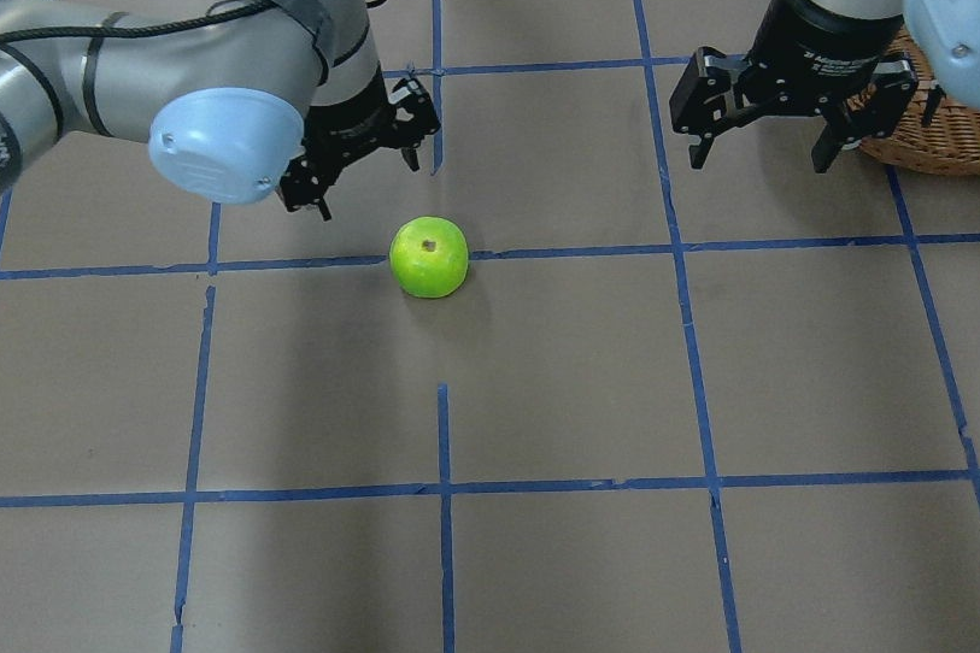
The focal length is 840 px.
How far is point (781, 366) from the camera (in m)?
0.817
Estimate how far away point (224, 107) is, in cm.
44.9
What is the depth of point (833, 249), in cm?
86.3
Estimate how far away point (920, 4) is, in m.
0.351
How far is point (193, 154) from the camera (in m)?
0.454
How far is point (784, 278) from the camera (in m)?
0.854
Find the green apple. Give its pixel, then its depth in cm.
(429, 257), 81.2 cm
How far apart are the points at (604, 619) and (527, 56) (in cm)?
61.1
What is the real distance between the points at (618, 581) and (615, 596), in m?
0.014
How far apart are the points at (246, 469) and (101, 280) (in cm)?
26.7
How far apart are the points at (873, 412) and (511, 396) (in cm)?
34.0
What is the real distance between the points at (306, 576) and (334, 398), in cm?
16.6
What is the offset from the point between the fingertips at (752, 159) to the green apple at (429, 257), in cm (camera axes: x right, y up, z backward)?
-24.4, -7.1, -17.2
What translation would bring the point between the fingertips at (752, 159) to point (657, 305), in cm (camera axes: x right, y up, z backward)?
-1.4, -11.9, -20.9
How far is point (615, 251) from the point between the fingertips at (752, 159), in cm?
24.8
